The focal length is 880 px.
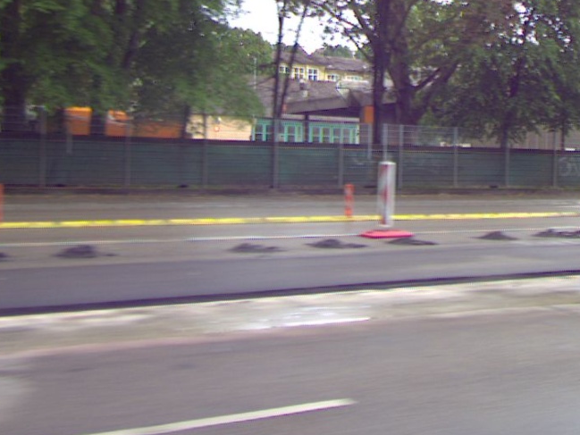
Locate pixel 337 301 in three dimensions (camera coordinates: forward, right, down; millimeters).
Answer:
(8875, 486, 803)

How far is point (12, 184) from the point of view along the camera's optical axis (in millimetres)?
25466

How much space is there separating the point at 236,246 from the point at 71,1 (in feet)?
39.6

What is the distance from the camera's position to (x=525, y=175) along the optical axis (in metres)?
34.6

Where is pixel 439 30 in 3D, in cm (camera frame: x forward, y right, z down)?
(3549, 615, -736)

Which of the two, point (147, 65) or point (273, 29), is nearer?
point (147, 65)

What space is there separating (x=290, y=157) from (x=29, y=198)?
405 inches

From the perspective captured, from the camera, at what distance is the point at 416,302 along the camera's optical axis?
8.79 meters

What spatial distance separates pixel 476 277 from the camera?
10621mm

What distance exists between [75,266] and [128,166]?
55.8 ft

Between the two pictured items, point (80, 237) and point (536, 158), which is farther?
point (536, 158)

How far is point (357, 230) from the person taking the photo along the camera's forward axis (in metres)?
15.0

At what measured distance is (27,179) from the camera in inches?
1060

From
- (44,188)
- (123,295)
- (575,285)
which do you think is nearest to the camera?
(123,295)

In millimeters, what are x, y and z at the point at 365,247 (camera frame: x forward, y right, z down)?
(12440, 1080, 411)

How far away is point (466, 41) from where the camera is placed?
101 feet

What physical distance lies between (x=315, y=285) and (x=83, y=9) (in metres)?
16.5

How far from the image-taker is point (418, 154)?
3199cm

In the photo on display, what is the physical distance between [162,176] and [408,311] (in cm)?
2035

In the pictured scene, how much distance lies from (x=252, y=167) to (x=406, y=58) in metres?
12.4

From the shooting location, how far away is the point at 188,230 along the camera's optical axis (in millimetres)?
14436

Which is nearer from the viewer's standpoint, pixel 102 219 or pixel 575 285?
pixel 575 285

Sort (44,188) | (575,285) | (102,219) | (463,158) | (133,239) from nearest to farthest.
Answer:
(575,285) → (133,239) → (102,219) → (44,188) → (463,158)
